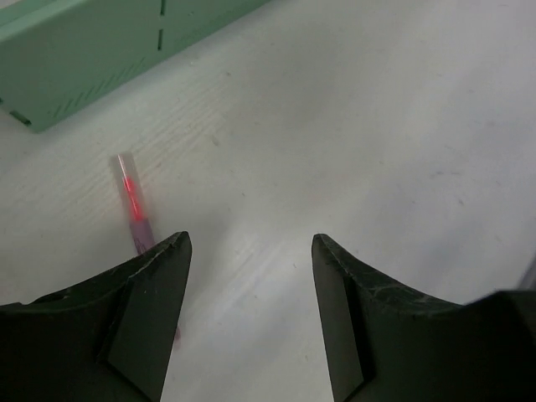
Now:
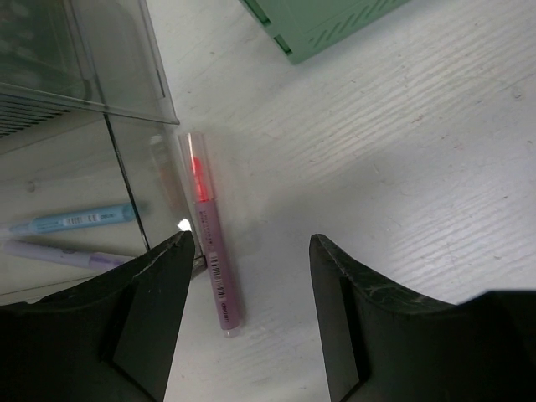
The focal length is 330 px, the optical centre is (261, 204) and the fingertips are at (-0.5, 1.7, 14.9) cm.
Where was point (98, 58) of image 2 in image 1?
out of view
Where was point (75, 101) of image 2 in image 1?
out of view
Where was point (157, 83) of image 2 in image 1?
out of view
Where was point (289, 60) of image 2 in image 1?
[30, 130]
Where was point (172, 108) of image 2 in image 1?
out of view
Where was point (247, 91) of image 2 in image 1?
out of view
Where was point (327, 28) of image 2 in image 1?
[62, 103]
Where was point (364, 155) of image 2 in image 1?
[123, 200]
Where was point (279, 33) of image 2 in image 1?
[14, 109]
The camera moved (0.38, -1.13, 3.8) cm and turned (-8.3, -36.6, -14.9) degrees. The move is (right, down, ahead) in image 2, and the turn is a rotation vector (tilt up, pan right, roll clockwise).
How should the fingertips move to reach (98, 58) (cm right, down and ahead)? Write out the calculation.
Same point in image 1: out of view, so can't triangulate
Depth by eye: about 14.9 cm
Right of the camera: about -7.5 cm
Down from the camera: about -6.7 cm
Offset = (right, down, depth) - fingertips = (-7.5, -6.7, 14.9) - (-0.5, 1.7, 14.9) = (-7.0, -8.4, 0.0) cm
Would closing now pinch that exact spot? no
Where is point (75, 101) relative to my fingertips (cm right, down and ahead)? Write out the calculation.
Same point in image 1: out of view, so can't triangulate
Depth by eye: about 13.4 cm
Right of the camera = (x - centre x) * depth / focal length = (75 - 261) * 13.4 / 330 = -7.6 cm
Down from the camera = (y - centre y) * depth / focal length = (101 - 204) * 13.4 / 330 = -4.2 cm
Offset = (right, down, depth) - fingertips = (-7.6, -4.2, 13.4) - (-0.5, 1.7, 14.9) = (-7.1, -5.9, -1.5) cm
Would closing now pinch that exact spot? no
